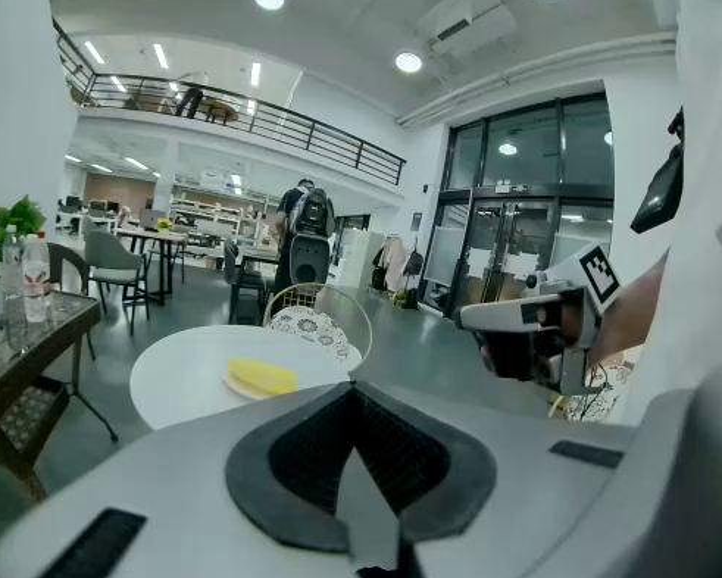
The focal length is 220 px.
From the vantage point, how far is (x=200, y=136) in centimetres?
297.0

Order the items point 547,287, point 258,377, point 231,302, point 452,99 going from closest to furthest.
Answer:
point 547,287 < point 258,377 < point 231,302 < point 452,99

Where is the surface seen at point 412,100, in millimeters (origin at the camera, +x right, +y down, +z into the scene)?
(1293, -4501, 4261)

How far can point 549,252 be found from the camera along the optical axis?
290.6 cm

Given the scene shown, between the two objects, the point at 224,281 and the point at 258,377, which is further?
the point at 224,281

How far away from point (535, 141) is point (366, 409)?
5064 mm

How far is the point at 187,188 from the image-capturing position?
3.436 m

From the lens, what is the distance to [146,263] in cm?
134.9

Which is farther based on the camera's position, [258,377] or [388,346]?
[388,346]

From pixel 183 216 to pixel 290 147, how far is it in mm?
2568

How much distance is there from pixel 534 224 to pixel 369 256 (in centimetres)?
370.9

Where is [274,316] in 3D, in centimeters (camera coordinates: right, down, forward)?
(-42.3, 14.0, 103.8)

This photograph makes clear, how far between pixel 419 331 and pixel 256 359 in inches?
122.26

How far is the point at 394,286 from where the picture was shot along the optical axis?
192.61 inches

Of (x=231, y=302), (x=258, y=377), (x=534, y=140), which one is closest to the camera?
(x=258, y=377)

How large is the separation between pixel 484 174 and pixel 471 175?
30.4 centimetres

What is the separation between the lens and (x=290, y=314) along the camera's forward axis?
3.618 feet

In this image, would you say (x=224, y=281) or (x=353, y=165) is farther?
(x=353, y=165)

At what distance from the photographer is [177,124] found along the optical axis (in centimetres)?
261.8

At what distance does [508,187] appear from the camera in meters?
3.386

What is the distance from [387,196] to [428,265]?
1.972m

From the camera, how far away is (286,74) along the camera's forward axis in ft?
11.473

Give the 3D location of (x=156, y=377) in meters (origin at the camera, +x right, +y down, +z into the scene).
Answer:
(-0.407, 0.185, 0.333)
